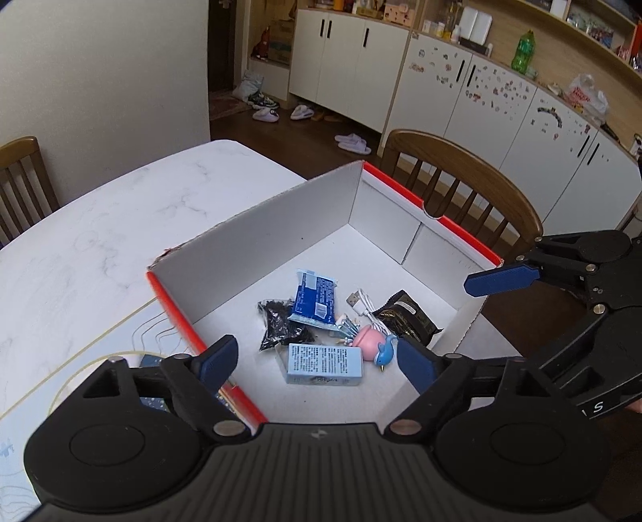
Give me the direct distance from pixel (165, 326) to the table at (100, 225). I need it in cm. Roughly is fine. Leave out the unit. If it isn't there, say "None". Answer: 23
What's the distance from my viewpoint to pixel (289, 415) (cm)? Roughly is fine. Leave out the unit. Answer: 26
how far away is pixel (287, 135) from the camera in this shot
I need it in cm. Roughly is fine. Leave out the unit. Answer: 217
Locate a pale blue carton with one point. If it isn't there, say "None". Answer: (325, 363)
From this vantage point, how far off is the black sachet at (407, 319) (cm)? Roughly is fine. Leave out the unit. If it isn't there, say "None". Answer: 32
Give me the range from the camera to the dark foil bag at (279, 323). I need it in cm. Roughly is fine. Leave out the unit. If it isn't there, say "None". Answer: 30
